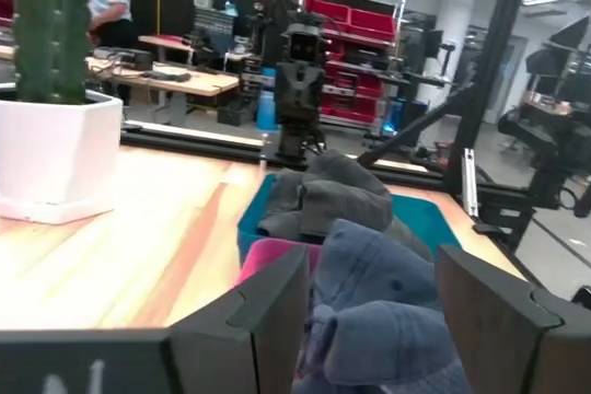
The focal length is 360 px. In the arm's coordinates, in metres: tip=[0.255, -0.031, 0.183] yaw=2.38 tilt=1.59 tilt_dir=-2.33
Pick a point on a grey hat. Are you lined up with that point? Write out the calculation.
Grey hat: pixel (339, 197)
Where the gripper would land if lowered straight down: below the image
Gap right in the image ≈ -0.002 m
Gap up in the image ≈ 0.251 m
Image right, in the arm's axes = (cos(yaw), sin(yaw)) = (cos(2.38), sin(2.38)) = (-0.724, 0.690)
Image up, in the arm's axes = (-sin(yaw), cos(yaw)) = (-0.690, -0.724)
Move = gap right · image right + gap up · image up = -0.002 · (-0.724, 0.690) + 0.251 · (-0.690, -0.724) = (-0.172, -0.183) m
New position = tip + move = (0.255, -0.031) + (-0.172, -0.183) = (0.083, -0.214) m
Distance to move = √((-0.172)² + (-0.183)²) = 0.251 m
Lined up (within 0.02 m)? 0.251 ≥ 0.02, so no
